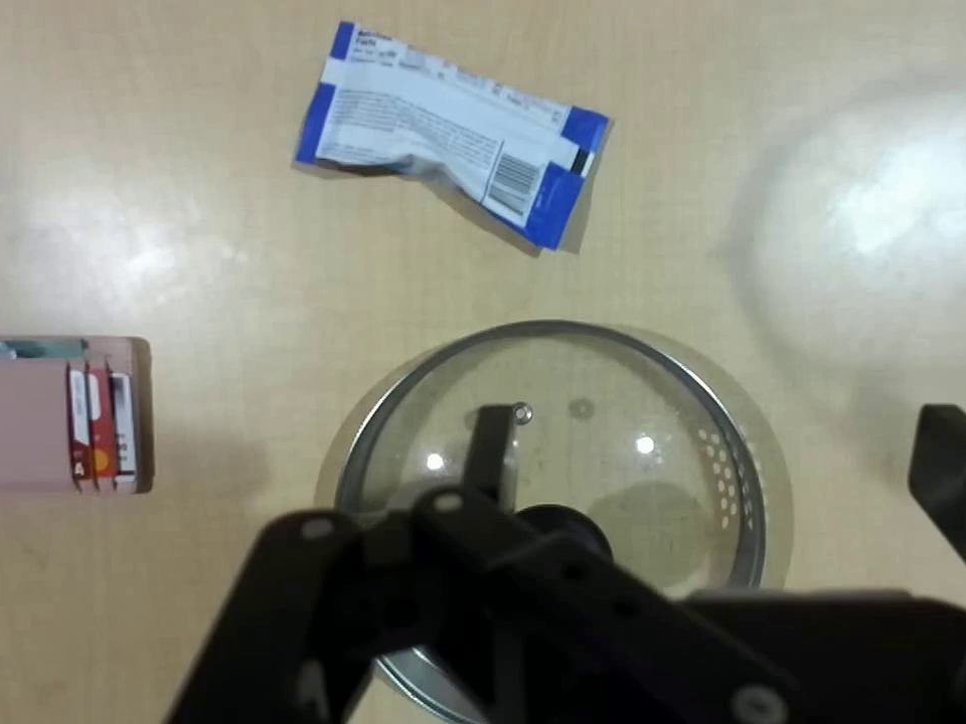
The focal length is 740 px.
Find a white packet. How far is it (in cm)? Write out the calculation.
Position in the image: (436, 126)
Edge pixels: (315, 89), (587, 187)
Apparent size = √((587 − 315)² + (187 − 89)²) = 289 px
Real size ≈ 14.0 cm
Distance = focal length × real size / apparent size = 740 × 14.0 / 289 = 35.8 cm
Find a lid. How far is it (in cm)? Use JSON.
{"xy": [587, 453], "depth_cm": 38.0}
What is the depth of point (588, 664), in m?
0.081
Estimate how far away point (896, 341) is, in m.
0.382
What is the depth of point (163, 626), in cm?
38.5
